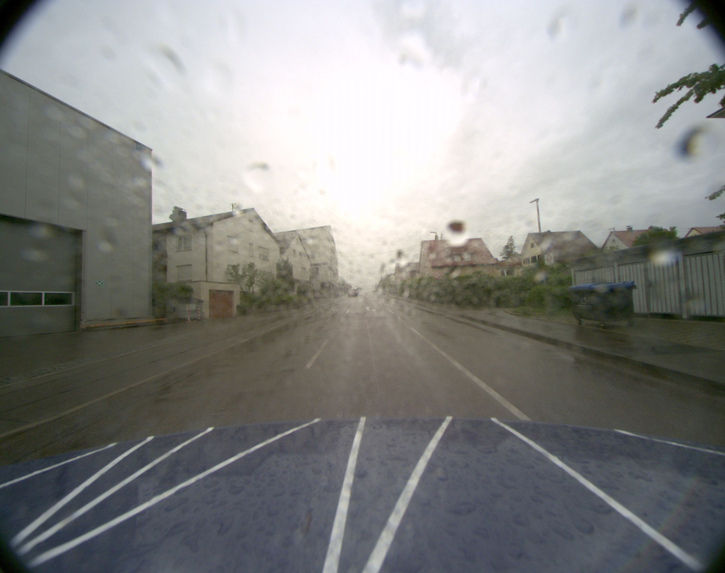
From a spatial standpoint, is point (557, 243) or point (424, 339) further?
point (557, 243)

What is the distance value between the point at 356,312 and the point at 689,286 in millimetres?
14776

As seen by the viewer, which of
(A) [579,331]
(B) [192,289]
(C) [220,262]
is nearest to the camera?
(A) [579,331]

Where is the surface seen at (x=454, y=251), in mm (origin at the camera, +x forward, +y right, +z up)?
(41217, 14673, 6189)

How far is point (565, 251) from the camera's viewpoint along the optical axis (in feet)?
136

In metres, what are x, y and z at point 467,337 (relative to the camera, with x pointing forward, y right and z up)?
(8.18, 3.33, -1.55)

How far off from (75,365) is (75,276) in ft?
32.8

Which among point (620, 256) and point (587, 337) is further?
point (620, 256)

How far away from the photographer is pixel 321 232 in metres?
57.2

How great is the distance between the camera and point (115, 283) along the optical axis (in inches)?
544

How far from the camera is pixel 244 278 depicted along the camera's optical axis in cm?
2541

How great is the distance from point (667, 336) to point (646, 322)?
6.32ft

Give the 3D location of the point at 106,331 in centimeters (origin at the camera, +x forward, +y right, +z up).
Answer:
(1288, -1300, -212)

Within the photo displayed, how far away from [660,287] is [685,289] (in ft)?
1.96

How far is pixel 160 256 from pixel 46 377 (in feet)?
80.6

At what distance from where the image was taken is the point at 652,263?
25.6 feet

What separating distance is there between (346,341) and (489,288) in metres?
14.4

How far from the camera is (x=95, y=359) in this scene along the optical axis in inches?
266

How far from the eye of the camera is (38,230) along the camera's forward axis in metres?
11.5

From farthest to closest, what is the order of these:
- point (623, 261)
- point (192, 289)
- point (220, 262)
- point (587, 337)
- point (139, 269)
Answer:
1. point (220, 262)
2. point (192, 289)
3. point (139, 269)
4. point (623, 261)
5. point (587, 337)

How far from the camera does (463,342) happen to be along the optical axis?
294 inches

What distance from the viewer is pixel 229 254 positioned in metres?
23.7
